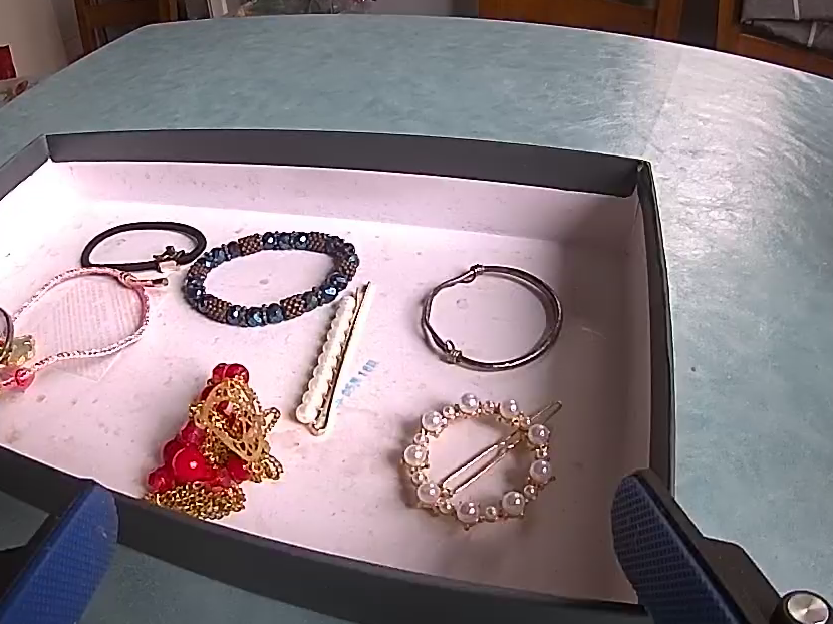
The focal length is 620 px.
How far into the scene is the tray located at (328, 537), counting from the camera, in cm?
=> 15.4 cm
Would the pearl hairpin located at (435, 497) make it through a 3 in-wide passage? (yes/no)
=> Yes
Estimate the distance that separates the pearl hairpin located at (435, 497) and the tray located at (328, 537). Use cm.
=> 3.0 cm
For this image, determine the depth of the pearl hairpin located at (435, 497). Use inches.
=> 6.1 in
